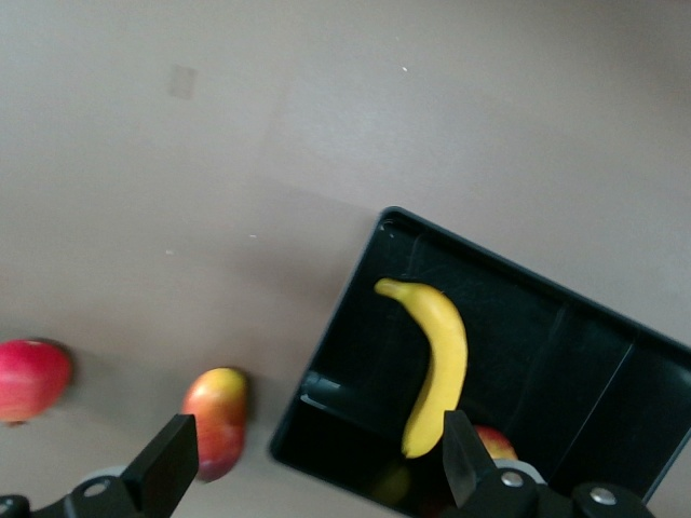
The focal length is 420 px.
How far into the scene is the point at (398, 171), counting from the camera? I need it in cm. 41.3cm
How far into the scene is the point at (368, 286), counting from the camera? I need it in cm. 43.3cm
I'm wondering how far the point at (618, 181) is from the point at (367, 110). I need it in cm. 25.8cm
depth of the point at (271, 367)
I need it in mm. 448mm
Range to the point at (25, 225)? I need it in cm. 42.5cm
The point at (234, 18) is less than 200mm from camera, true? No
